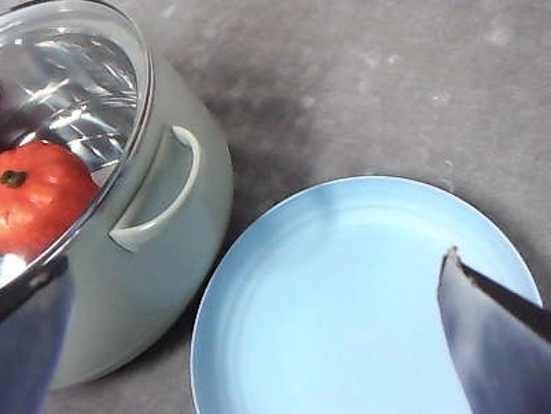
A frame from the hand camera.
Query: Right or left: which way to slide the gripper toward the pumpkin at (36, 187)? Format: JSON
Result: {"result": "left"}
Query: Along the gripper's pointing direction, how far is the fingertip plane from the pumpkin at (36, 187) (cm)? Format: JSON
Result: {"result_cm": 24.2}
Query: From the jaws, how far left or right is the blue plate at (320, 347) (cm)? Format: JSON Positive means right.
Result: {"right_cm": 3.9}
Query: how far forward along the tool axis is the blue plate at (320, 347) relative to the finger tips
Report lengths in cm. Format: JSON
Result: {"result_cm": 18.8}
